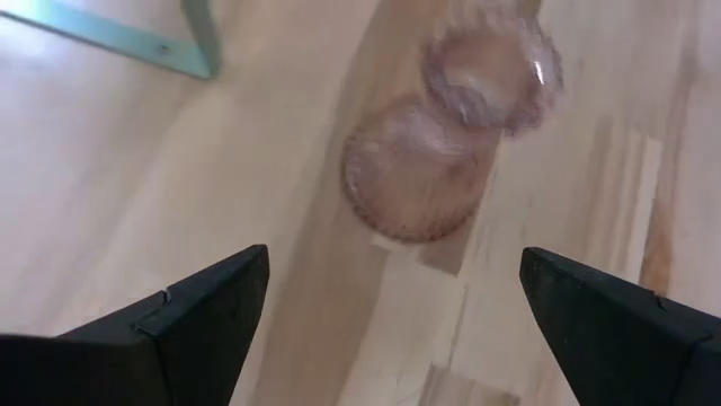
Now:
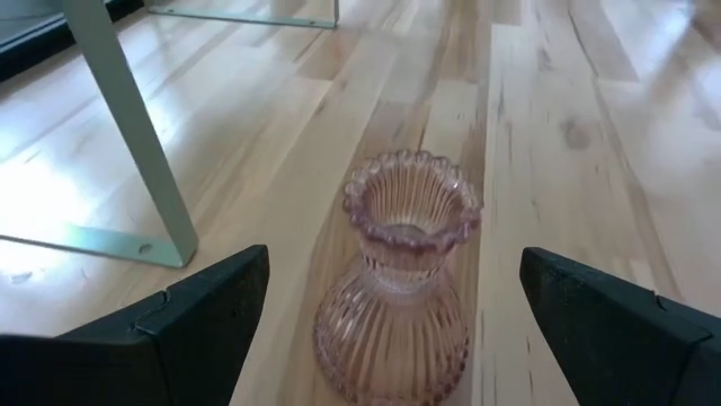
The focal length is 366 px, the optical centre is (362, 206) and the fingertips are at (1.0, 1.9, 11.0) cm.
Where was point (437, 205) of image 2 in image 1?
[510, 79]
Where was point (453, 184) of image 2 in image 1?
[537, 68]
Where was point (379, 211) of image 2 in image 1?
[451, 64]
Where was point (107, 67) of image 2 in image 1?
out of view
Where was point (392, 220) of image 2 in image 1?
[459, 76]
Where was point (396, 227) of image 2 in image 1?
[459, 89]
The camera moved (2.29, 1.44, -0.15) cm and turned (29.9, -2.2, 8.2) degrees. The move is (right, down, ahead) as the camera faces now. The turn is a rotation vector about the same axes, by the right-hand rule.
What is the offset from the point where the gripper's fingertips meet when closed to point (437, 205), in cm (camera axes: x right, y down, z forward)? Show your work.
Same point in image 1: (510, 79)
Lens distortion: small
Corrected for the turn = (510, 79) rotated by (-29.9, 2.2, -8.2) degrees = (513, 254)
Parallax in x = 513 - 437 = 76 px
Pixels from centre = 513 - 362 = 151 px
Depth = (focal length * move right - pixels from centre * move ahead) / parallax = (366 * 2.29 - 151 * (-0.15)) / 76 = (838.14 - (-22.65)) / 76 = 860.79 / 76 = 11.3 cm
Right of the camera = (x - centre x) * depth / focal length = (437 - 362) * 11.3 / 366 = 2.3 cm
Down from the camera = (y - centre y) * depth / focal length = (205 - 206) * 11.3 / 366 = 0.0 cm
Offset = (right, down, depth) - fingertips = (2.3, 0.0, 11.3) - (1.0, 1.9, 11.0) = (1.3, -1.9, 0.3) cm
Between the fingers? maybe
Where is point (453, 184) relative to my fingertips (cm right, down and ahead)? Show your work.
Same point in image 1: (537, 68)
Lens distortion: small
Corrected for the turn = (537, 68) rotated by (-29.9, 2.2, -8.2) degrees = (535, 241)
Parallax in x = 535 - 453 = 82 px
Pixels from centre = 535 - 362 = 173 px
Depth = (focal length * move right - pixels from centre * move ahead) / parallax = (366 * 2.29 - 173 * (-0.15)) / 82 = (838.14 - (-25.95)) / 82 = 864.09 / 82 = 10.5 cm
Right of the camera = (x - centre x) * depth / focal length = (453 - 362) * 10.5 / 366 = 2.6 cm
Down from the camera = (y - centre y) * depth / focal length = (184 - 206) * 10.5 / 366 = -0.6 cm
Offset = (right, down, depth) - fingertips = (2.6, -0.6, 10.5) - (1.0, 1.9, 11.0) = (1.6, -2.5, -0.5) cm
Between the fingers? no
